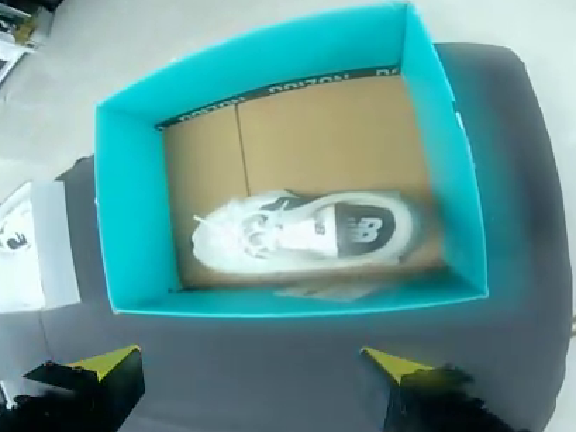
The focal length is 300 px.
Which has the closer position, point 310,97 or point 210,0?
point 310,97

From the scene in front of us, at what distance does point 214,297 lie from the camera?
357 millimetres

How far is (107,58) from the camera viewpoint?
1.548 m

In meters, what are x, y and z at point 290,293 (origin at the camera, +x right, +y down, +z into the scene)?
(0.004, 0.087, 0.328)

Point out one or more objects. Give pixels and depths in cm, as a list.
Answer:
- shoe (299,232): 31.5 cm

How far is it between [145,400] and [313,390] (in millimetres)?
366

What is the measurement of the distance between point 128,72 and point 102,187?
5.271ft

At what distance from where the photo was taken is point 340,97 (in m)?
0.391

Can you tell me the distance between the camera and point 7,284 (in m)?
0.579

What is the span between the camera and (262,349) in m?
0.417

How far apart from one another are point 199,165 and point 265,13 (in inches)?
49.05

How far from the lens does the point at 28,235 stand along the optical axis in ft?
1.739

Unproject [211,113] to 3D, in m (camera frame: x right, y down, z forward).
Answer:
(-0.117, -0.165, 0.443)

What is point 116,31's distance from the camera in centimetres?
154.5

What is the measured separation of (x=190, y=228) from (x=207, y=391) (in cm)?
28.8

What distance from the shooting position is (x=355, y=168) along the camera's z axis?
38.5cm

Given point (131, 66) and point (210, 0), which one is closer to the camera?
point (210, 0)

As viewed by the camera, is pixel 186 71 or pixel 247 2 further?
pixel 247 2
